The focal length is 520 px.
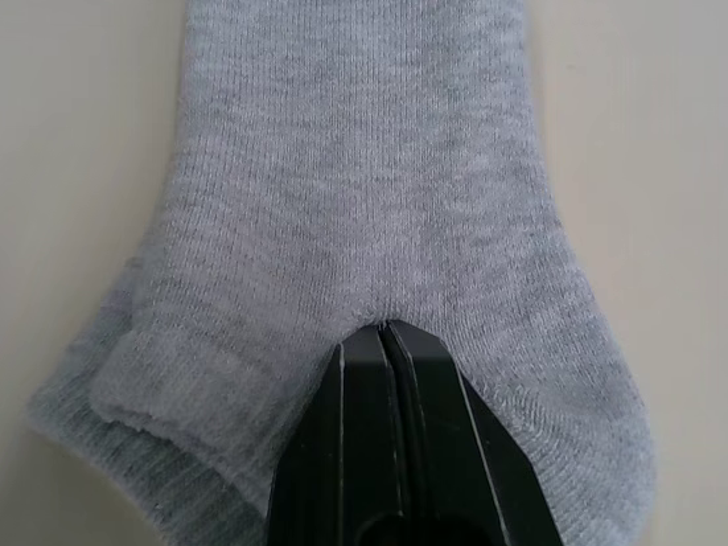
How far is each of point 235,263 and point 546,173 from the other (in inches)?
2.52

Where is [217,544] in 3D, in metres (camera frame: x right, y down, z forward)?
(-0.020, 0.038, 0.070)

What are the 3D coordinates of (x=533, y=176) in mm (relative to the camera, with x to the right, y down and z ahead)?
(34, -20, 106)

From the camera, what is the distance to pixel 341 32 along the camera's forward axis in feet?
0.379

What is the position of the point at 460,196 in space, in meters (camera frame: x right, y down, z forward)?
(0.019, -0.015, 0.105)

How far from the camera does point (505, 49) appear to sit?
0.117 meters

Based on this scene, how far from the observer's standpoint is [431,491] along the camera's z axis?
0.056m

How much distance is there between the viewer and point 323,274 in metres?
0.097

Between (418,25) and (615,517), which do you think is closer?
(615,517)

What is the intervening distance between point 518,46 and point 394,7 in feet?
0.096

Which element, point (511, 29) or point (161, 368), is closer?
point (161, 368)

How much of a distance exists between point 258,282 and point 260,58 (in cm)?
5.2

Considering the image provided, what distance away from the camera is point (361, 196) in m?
0.103

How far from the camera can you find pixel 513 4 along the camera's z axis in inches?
4.68

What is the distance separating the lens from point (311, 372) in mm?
87

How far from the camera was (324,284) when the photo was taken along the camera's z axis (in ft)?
0.315

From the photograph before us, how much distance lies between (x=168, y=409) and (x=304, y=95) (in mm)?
70

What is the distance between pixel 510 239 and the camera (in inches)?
4.00

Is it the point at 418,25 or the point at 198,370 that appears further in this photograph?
the point at 418,25

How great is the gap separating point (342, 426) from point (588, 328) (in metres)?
0.054

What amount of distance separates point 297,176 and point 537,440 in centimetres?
6.6
